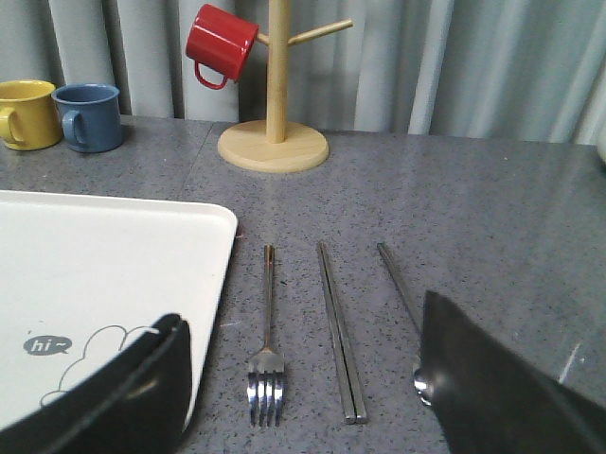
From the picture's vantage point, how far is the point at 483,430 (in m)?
0.09

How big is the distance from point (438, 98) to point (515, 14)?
142mm

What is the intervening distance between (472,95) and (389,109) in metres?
0.12

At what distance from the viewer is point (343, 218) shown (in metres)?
0.49

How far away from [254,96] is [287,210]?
0.920 feet

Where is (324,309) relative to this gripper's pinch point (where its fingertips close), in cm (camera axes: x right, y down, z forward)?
(1.7, 4.4, 26.2)

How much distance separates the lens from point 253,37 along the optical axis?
541 millimetres

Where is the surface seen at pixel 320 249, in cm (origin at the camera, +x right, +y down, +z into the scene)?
(1.9, 3.2, 44.2)

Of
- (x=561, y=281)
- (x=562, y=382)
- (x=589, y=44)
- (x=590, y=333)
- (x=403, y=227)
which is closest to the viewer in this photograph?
(x=562, y=382)

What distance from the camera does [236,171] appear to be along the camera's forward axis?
567 millimetres

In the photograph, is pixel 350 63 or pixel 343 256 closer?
pixel 343 256

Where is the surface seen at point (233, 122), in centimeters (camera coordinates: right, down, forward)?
(-10.0, -14.1, 70.0)

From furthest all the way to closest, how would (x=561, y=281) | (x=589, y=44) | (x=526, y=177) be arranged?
(x=589, y=44)
(x=526, y=177)
(x=561, y=281)

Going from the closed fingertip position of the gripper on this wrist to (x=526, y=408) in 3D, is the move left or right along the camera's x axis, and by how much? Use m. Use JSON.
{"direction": "right", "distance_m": 0.031}

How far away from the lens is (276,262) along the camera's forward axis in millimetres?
424

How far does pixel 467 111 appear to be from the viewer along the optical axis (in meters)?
0.71

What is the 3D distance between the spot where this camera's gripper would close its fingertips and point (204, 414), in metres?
0.21

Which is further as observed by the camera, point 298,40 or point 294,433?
point 298,40

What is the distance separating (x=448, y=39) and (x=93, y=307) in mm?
564

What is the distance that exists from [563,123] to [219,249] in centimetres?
56.6

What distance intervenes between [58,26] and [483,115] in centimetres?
61.5

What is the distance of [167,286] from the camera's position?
387mm

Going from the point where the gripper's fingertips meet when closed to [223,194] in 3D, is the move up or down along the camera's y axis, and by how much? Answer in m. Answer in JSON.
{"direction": "up", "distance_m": 0.056}

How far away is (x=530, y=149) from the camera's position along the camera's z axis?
68.0 centimetres

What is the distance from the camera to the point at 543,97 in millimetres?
688

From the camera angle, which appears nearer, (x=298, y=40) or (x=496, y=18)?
(x=298, y=40)

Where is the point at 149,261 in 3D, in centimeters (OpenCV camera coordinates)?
(-13.3, 4.0, 41.2)
